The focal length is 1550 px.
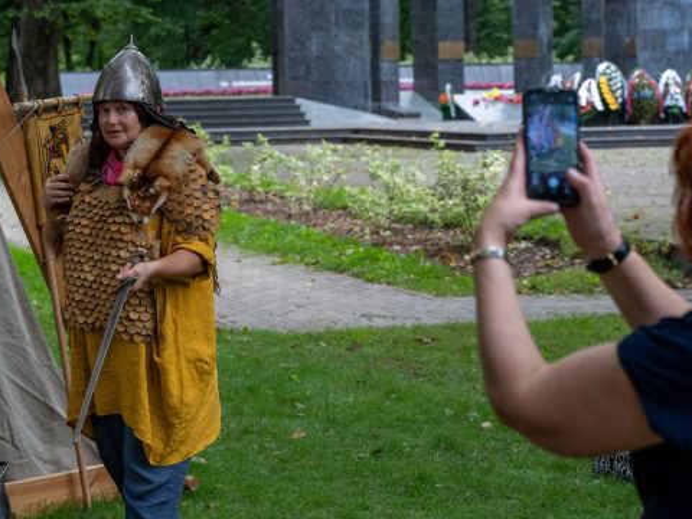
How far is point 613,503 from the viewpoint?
673cm

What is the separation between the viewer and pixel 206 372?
17.5 feet

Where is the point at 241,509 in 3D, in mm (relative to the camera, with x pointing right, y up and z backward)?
(-449, -1074, -6668)

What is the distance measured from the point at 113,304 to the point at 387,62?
35.6 metres

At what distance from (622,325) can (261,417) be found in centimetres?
367

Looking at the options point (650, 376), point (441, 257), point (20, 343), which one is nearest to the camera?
point (650, 376)

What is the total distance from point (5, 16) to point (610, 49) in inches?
841

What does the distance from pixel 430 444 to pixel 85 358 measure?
2849 mm

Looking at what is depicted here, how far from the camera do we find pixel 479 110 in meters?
40.5

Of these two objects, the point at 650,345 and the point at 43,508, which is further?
the point at 43,508

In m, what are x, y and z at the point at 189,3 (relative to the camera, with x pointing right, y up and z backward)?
(-5.16, 8.44, -51.07)

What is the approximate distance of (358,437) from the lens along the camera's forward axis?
802cm

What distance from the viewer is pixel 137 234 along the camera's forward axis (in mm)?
5243

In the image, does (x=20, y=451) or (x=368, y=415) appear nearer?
(x=20, y=451)

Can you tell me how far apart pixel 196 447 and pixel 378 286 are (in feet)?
28.0

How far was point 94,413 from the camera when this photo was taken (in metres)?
5.42

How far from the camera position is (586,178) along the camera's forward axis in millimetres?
2700

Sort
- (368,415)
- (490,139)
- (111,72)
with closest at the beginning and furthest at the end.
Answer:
(111,72) → (368,415) → (490,139)

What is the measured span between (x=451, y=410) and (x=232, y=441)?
4.27ft

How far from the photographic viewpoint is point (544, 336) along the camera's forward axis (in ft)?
35.9

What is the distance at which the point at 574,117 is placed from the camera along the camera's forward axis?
2.77 meters

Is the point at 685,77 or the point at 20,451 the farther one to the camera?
the point at 685,77

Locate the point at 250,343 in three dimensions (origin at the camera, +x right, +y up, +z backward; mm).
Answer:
(-670, -590, -10846)
